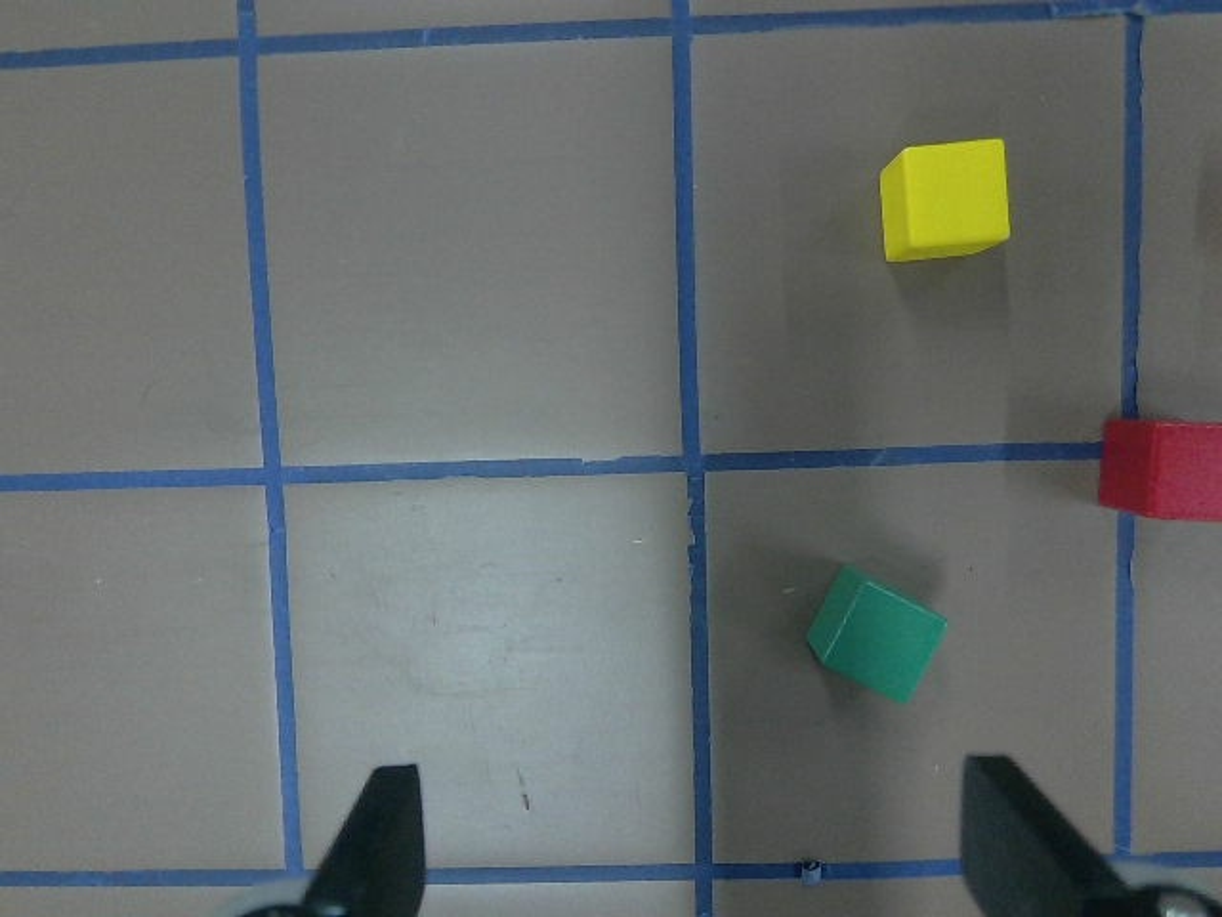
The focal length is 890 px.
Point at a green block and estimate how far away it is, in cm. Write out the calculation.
Location: (875, 633)
Endpoints: (819, 608), (928, 662)
Apparent span = √((928 - 819)² + (662 - 608)²) = 122 px
Real span ≈ 6.2 cm
Distance from the camera = focal length × real span / apparent span = 890 × 6.2 / 122 = 45.2 cm
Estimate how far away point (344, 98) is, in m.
0.489
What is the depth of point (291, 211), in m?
0.494
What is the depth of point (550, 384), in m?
0.498
